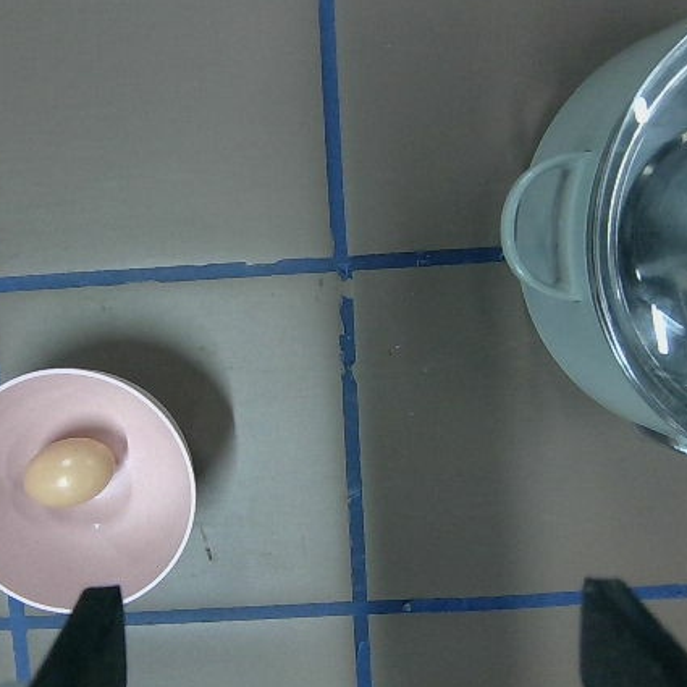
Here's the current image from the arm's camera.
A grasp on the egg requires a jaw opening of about 5.7cm.
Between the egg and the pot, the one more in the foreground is the pot.
